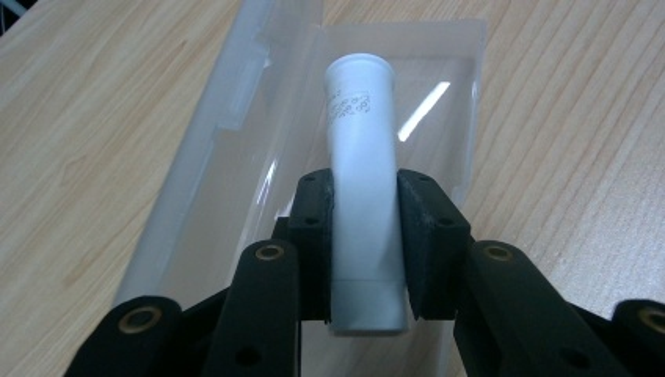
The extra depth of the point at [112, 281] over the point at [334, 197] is 6.1 cm.
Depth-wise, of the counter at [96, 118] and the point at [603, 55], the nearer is the point at [603, 55].
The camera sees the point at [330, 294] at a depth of 8.8 cm.
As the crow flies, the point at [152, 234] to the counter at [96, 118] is 9.9 cm.
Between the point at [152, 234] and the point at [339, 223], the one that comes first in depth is the point at [339, 223].
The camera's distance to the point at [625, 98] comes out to 12.9 cm.
